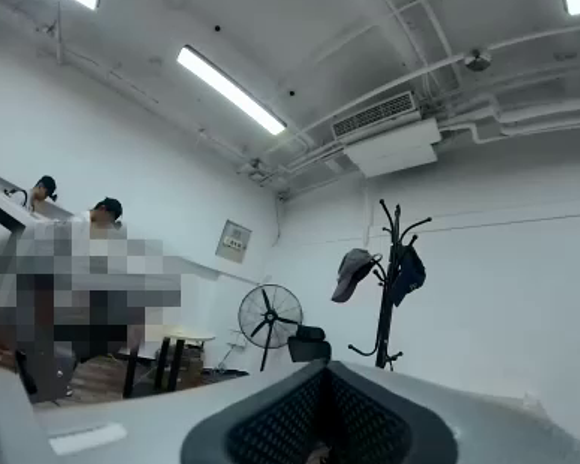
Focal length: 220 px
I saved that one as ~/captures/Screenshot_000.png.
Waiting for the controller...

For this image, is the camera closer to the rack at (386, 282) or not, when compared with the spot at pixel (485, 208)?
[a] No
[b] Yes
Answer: [b] Yes
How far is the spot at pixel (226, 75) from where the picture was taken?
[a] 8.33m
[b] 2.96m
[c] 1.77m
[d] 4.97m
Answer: [c] 1.77m
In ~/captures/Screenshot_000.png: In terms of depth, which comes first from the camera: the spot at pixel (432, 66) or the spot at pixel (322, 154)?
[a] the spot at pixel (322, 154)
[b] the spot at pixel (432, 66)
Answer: [b] the spot at pixel (432, 66)
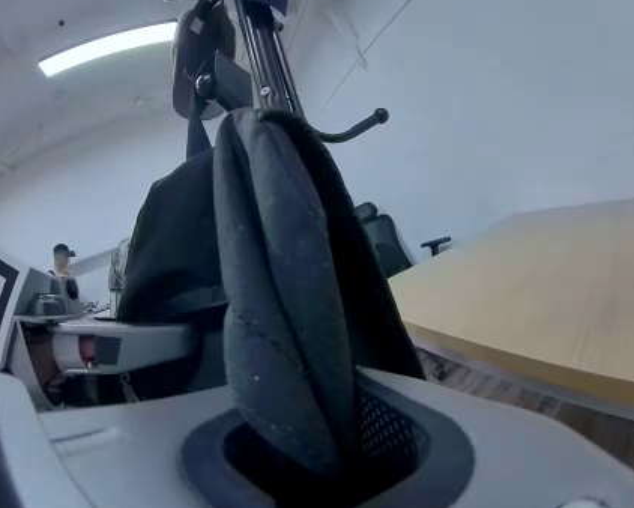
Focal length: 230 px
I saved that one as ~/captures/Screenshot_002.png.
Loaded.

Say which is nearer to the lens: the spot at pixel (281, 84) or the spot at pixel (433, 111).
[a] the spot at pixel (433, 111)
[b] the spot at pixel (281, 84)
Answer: [b] the spot at pixel (281, 84)
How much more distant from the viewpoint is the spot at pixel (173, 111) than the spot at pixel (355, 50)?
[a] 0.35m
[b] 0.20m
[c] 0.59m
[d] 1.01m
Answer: [d] 1.01m
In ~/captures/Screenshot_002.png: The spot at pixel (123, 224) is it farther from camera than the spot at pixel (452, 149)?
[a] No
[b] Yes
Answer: [b] Yes
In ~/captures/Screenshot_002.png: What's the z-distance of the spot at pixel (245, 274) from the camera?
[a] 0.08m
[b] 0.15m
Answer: [a] 0.08m
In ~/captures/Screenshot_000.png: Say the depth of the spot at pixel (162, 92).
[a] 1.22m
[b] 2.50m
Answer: [b] 2.50m
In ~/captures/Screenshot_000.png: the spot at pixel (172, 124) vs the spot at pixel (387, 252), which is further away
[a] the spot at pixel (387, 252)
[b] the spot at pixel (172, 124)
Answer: [b] the spot at pixel (172, 124)
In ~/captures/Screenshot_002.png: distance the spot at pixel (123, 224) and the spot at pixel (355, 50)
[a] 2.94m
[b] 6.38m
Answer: [a] 2.94m
